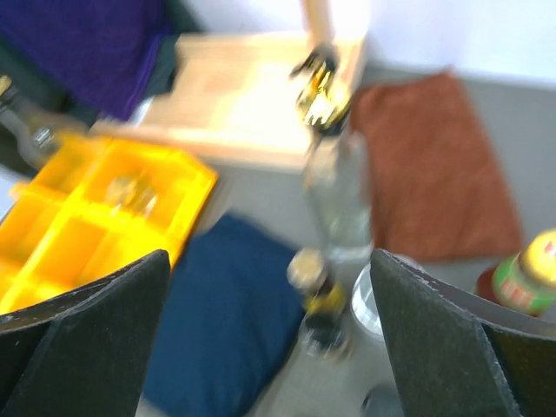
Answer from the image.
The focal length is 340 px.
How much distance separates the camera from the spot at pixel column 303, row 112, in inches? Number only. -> 9.1
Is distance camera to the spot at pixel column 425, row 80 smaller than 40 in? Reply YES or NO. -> YES.
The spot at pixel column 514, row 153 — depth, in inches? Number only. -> 17.5
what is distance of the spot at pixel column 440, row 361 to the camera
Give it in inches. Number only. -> 3.4
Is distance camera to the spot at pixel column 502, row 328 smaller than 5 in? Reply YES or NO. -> YES.
